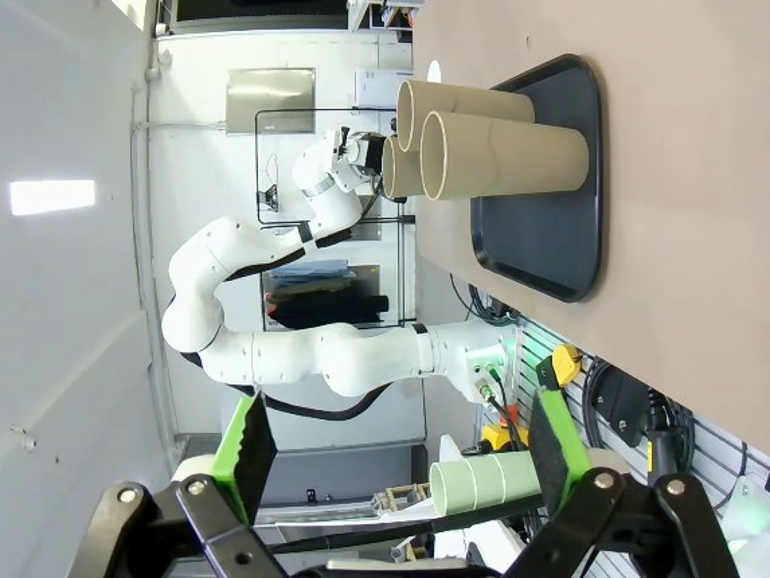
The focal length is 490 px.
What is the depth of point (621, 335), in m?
0.427
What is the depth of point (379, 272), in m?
4.275
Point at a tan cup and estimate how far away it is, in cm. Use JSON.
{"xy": [472, 155], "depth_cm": 42.4}
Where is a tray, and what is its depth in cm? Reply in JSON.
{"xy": [540, 238], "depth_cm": 57.2}
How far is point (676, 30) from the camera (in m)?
0.313
